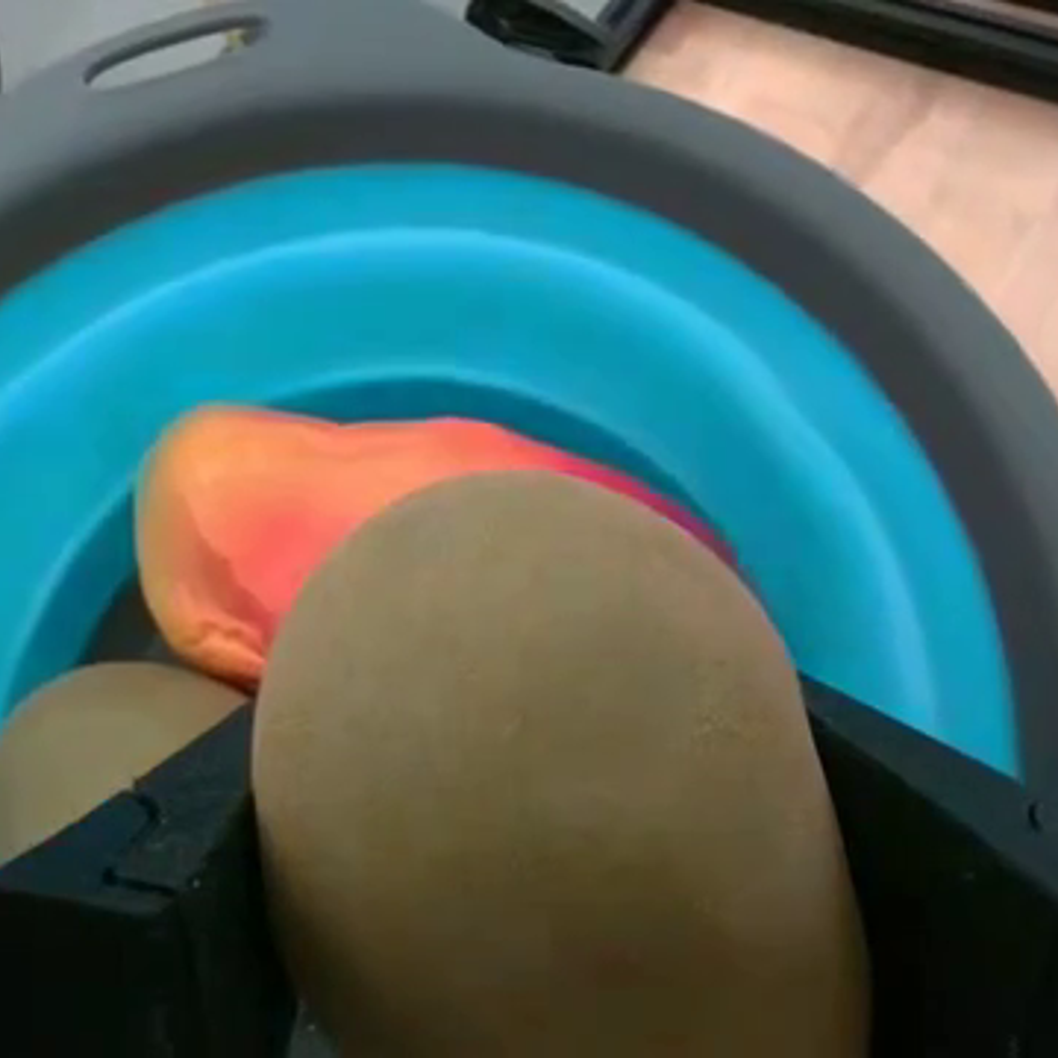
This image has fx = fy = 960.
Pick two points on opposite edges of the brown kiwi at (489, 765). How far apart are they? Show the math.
Physical size ~ 4.6 cm
Edge pixels: (254, 765), (818, 765)
Size in pixels = 818 - 254 = 564 px
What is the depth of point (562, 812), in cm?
7.0
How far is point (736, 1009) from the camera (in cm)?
7.0
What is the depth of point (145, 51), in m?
0.164
